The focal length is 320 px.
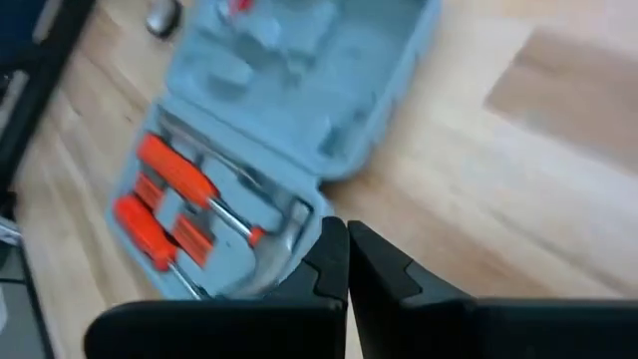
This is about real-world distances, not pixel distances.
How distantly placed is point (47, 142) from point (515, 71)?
55.9cm

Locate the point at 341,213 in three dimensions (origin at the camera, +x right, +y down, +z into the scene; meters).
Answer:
(0.013, 0.020, 0.194)

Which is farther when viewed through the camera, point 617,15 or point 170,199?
point 170,199

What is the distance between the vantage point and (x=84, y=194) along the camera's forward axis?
1.197ft

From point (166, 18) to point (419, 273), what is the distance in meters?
0.355

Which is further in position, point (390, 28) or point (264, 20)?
point (264, 20)

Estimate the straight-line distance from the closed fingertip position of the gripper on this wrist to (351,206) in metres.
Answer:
0.083

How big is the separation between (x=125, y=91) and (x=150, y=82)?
1.88 inches

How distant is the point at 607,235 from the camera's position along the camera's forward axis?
0.428ft

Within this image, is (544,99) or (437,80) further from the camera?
(437,80)

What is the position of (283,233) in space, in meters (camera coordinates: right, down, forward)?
(-0.020, 0.031, 0.188)

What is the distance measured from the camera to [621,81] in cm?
13.7

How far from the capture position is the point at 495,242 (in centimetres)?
15.0

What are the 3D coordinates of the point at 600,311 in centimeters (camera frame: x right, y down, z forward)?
(3.1, 1.4, 3.5)

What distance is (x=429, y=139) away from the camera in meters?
0.175

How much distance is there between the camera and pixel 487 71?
166mm

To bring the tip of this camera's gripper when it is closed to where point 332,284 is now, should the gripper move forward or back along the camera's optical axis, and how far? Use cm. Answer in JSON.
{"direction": "back", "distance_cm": 4.6}

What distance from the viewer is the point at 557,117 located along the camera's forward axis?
0.480 ft

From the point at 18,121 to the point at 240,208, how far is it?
479mm

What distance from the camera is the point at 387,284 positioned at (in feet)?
0.208

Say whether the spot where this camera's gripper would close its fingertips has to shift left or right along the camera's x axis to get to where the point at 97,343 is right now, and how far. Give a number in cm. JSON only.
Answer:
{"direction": "left", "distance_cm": 3.5}

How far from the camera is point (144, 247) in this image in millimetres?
247

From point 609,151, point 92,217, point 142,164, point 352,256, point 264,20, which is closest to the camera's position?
point 352,256

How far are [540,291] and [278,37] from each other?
21.5 centimetres

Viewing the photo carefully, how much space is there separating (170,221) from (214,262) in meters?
0.060

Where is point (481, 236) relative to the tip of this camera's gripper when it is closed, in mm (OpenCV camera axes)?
(67, 8, 45)

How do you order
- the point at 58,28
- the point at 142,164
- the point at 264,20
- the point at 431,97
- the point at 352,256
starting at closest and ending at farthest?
the point at 352,256 → the point at 431,97 → the point at 264,20 → the point at 142,164 → the point at 58,28
